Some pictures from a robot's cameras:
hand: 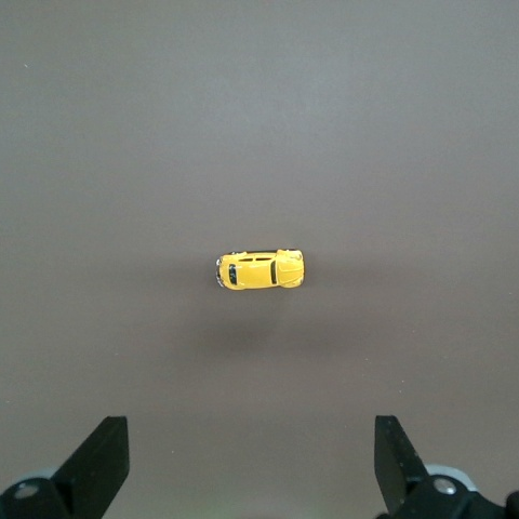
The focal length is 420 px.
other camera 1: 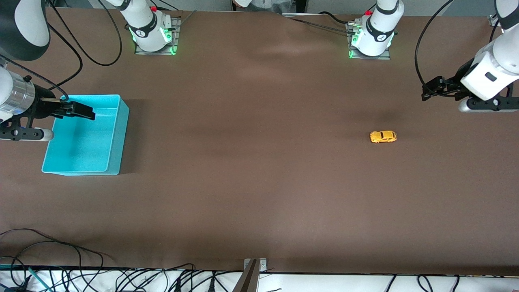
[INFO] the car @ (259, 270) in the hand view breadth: 0.044 m.
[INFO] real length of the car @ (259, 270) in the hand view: 0.109 m.
